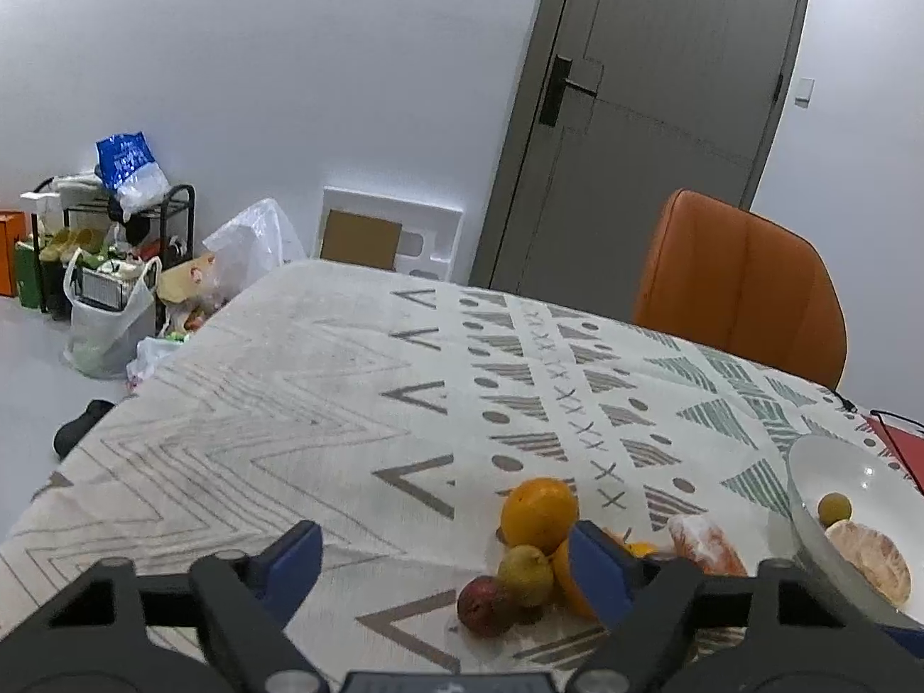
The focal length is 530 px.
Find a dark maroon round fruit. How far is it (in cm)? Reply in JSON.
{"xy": [487, 611], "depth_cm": 20.1}
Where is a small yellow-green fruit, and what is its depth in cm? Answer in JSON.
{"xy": [523, 573], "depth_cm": 21.6}
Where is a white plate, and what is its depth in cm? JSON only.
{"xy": [886, 502], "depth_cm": 33.1}
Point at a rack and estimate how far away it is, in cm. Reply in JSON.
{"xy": [179, 200], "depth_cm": 153.6}
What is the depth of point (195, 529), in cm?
21.4
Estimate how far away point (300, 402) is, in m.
0.309
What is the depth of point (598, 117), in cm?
143.2
